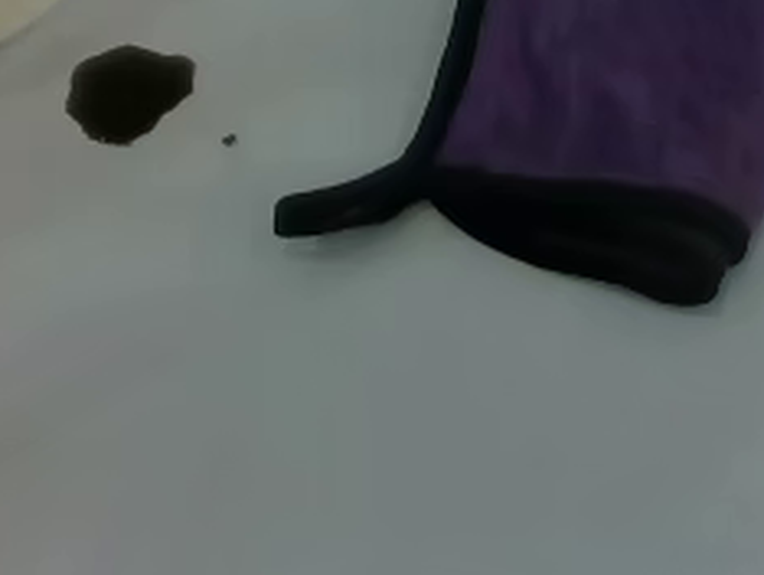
> which direction does the stain have to move sideways to be centered in the pic?
right
> With the stain as the goal, is the required motion of the rag to the left or to the right in the image?
left
> width of the stain less than 20 mm? Yes or no?
no
